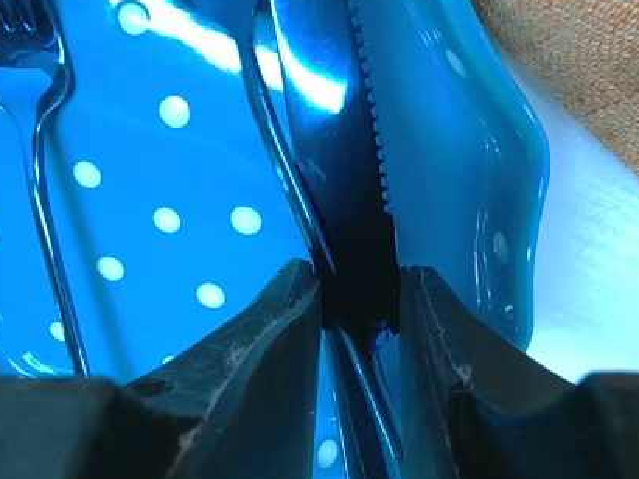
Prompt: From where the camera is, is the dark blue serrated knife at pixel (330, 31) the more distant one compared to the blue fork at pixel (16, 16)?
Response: no

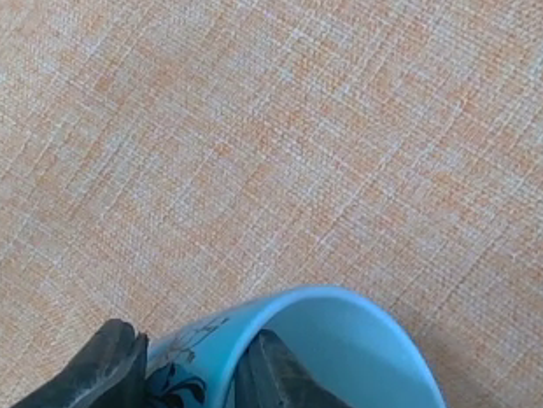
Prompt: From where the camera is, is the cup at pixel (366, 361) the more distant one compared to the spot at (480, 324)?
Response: no

